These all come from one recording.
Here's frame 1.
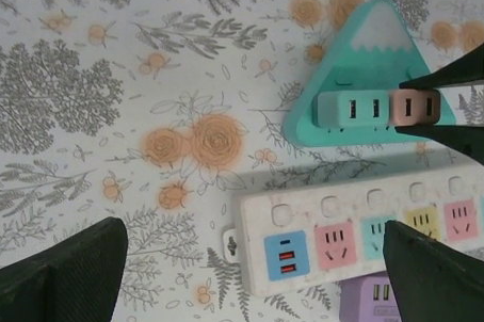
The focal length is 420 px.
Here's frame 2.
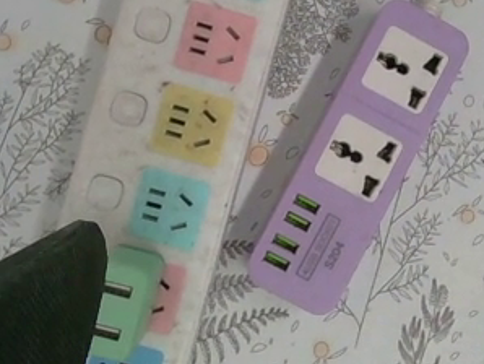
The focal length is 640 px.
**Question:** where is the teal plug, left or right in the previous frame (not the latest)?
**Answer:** right

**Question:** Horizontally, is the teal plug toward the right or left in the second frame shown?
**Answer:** left

